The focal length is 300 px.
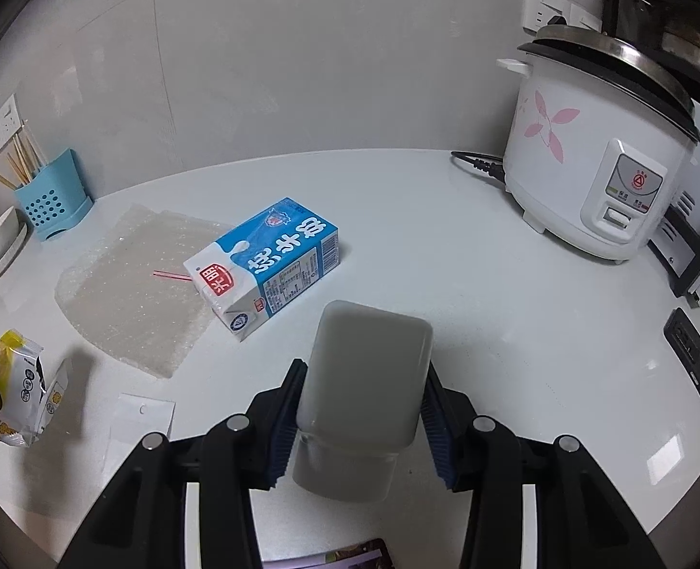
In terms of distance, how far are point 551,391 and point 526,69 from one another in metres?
0.311

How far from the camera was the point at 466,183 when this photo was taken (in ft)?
1.186

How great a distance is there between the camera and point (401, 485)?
0.458 ft

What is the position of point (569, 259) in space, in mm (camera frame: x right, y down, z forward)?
(242, -30, 263)

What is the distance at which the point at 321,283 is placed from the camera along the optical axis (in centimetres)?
24.4

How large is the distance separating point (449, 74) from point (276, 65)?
24.3 centimetres

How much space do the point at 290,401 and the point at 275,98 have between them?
16.13 inches

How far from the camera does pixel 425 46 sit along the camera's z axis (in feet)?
0.991

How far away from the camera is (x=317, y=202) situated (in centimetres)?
32.8

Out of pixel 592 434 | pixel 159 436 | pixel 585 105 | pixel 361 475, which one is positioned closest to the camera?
pixel 159 436

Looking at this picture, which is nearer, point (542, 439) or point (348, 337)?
point (348, 337)

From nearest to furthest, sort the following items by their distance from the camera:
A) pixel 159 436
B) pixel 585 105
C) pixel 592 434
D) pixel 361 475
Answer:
pixel 159 436 → pixel 361 475 → pixel 592 434 → pixel 585 105

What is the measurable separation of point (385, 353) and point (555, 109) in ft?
0.923

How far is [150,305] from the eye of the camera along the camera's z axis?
0.749 feet

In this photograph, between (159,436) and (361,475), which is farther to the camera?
(361,475)

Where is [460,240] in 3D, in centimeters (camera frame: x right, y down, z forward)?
(11.0, -4.5, 28.1)

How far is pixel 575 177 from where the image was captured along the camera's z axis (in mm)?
210

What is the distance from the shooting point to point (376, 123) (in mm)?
395

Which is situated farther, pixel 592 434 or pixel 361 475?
pixel 592 434

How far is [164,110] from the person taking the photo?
33.0 cm

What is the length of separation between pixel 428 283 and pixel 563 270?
15.8 cm

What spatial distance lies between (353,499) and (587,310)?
0.871ft

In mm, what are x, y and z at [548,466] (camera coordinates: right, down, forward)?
(53, 49, 56)
